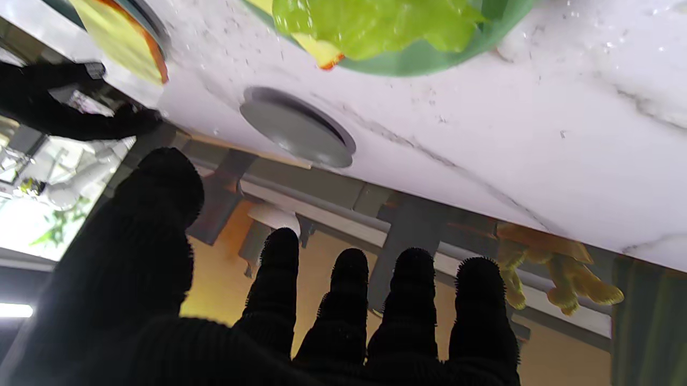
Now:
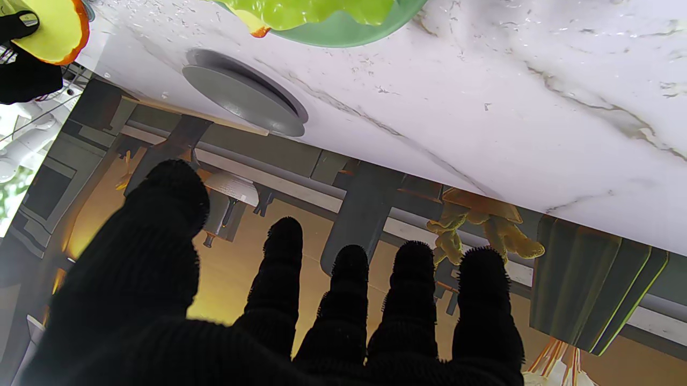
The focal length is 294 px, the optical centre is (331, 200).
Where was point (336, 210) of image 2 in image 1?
[380, 243]
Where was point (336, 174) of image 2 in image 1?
[379, 207]
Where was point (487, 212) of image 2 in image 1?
[551, 250]
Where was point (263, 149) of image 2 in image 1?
[306, 181]
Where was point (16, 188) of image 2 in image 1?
[74, 215]
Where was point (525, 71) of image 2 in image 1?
[614, 95]
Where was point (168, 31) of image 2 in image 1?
[231, 71]
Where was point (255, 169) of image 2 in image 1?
[297, 200]
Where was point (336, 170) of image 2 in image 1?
[380, 203]
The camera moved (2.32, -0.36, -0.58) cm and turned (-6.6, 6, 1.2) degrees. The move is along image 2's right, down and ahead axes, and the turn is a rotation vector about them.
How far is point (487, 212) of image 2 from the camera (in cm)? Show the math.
In image 1: (551, 250)
Lens distortion: small
Without the rotation = (551, 250) rotated by (6.6, -6, -1.2) degrees = (505, 210)
Disparity in x = 505 − 487 = 18 px
Pixels from centre = 505 − 331 = 174 px
Depth = (focal length × move right − pixels from centre × move ahead) / disparity = (294 × 2.32 − 174 × (-0.58)) / 18 = (682.08 − (-100.92)) / 18 = 783 / 18 = 43.5 cm
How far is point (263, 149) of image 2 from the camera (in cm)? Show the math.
In image 1: (306, 181)
Lens distortion: small
Without the rotation = (306, 181) rotated by (6.6, -6, -1.2) degrees = (273, 147)
Disparity in x = 273 − 263 = 10 px
Pixels from centre = 273 − 331 = -58 px
Depth = (focal length × move right − pixels from centre × move ahead) / disparity = (294 × 2.32 − (-58) × (-0.58)) / 10 = (682.08 − 33.64) / 10 = 648.44 / 10 = 64.8 cm
